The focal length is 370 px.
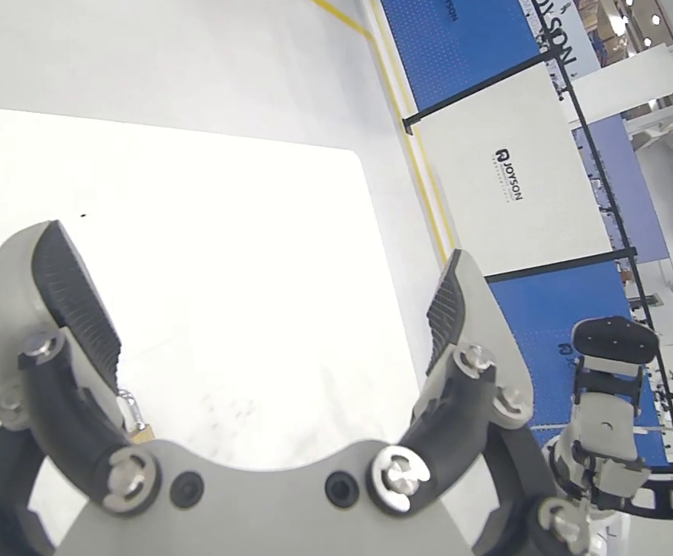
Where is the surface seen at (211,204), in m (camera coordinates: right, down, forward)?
(-0.147, -0.086, 0.414)

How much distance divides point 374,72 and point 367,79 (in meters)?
0.203

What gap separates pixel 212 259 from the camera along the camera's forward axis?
405 millimetres

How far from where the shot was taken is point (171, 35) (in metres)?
1.235

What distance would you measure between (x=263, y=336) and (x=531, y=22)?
128.96 inches

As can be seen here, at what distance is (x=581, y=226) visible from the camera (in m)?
2.823

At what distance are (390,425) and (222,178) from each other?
1.724 ft

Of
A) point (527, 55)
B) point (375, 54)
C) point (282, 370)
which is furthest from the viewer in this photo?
point (375, 54)

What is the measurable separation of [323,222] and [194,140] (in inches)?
10.49

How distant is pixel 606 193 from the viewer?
8.960 feet

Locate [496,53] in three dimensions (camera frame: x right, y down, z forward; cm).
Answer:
(122.1, -169.7, 278.8)

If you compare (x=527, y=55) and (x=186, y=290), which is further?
(x=527, y=55)

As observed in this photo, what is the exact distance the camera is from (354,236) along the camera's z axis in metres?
0.693

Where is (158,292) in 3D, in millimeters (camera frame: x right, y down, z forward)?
(-174, 15, 342)

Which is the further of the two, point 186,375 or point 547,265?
point 547,265

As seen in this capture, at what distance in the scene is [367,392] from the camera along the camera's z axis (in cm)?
65.2

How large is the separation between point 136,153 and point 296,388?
348mm

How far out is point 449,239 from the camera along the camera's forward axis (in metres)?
3.422

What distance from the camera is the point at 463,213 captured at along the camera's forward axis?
10.508 feet

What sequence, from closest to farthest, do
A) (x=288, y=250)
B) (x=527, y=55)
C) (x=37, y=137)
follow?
(x=37, y=137)
(x=288, y=250)
(x=527, y=55)

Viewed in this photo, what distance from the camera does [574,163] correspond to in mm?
2741

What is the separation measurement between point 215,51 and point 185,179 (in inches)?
55.16

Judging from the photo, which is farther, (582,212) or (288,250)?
(582,212)
